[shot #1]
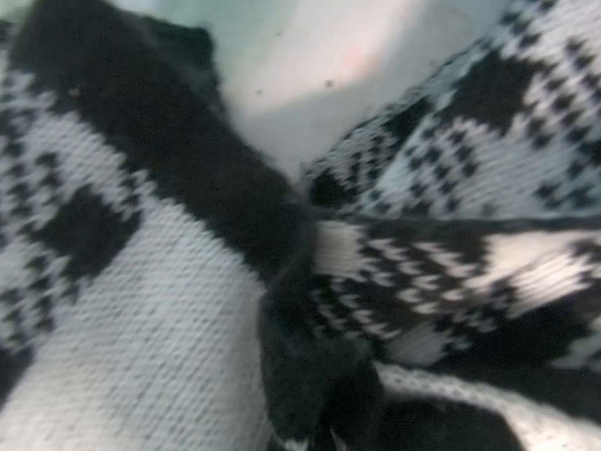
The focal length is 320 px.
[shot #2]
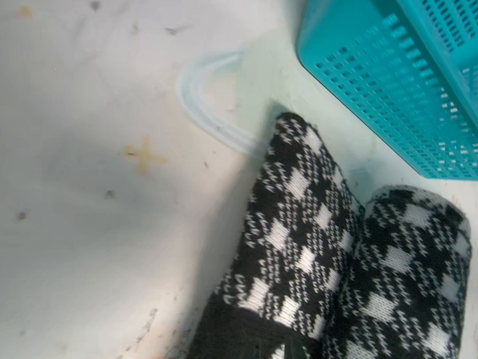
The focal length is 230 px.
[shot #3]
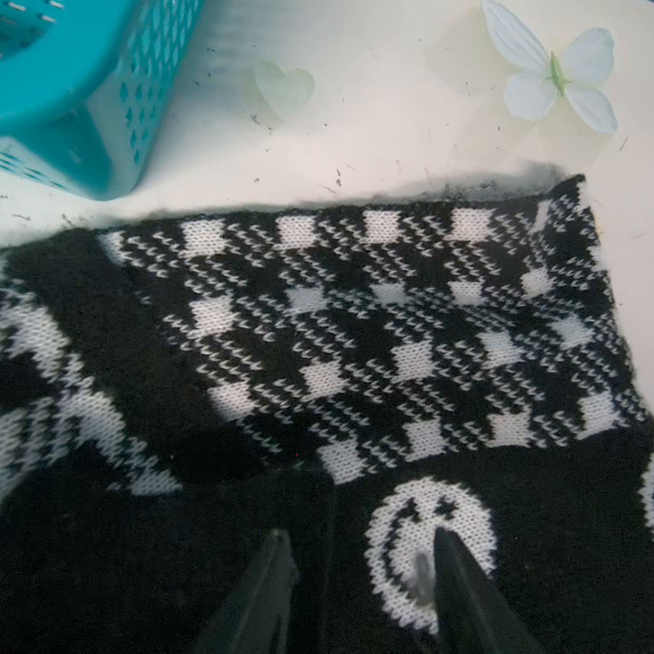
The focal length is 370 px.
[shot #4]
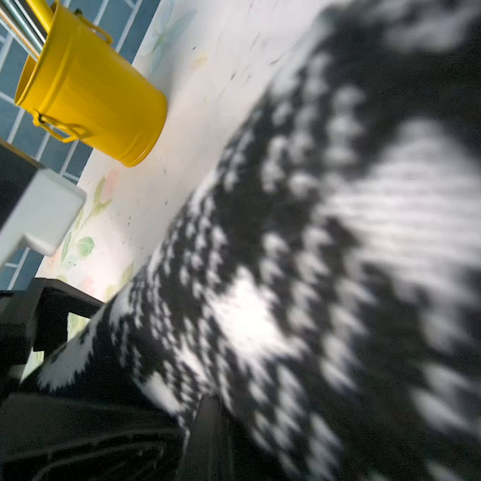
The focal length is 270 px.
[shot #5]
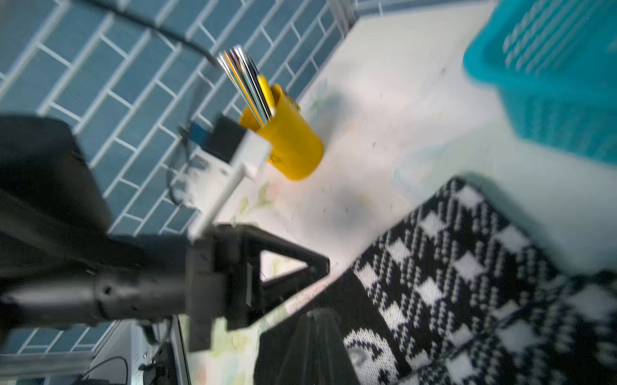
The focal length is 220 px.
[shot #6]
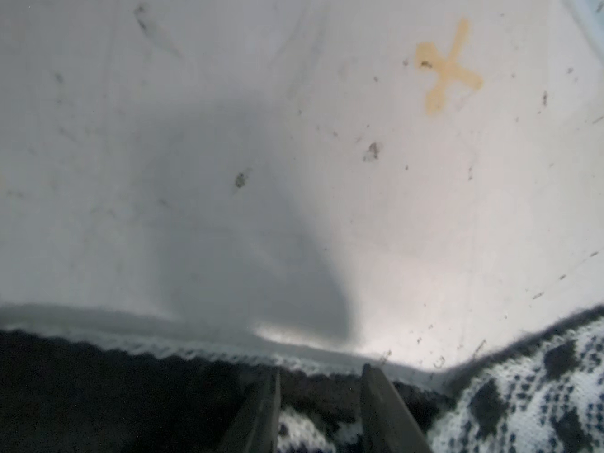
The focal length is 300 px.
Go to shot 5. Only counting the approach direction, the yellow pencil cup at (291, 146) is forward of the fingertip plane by two hundred fifty-nine millimetres.
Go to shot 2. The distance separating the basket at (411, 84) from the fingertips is two hundred eleven millimetres.
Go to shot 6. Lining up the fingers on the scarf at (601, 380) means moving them one hundred thirty-one millimetres to the right and forty-six millimetres down.
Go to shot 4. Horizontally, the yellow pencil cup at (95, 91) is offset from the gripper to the left.
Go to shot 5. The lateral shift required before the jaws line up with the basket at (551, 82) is one hundred fifty-three millimetres to the right.
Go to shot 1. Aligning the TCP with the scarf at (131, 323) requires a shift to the left.
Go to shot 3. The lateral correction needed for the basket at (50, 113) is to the left.
